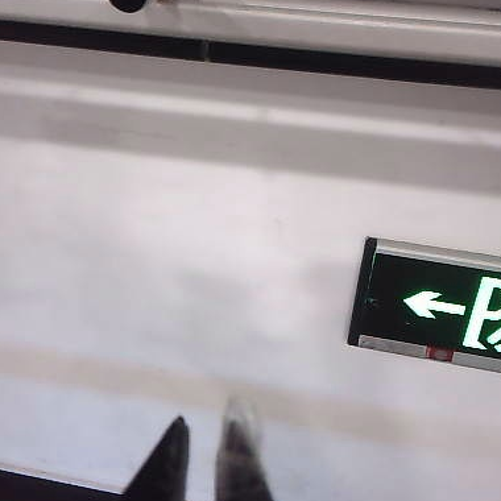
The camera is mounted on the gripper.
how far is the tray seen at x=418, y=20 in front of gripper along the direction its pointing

19.7 cm

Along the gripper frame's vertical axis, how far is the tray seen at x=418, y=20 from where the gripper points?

up 4.9 cm

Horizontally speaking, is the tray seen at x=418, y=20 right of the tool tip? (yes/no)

yes

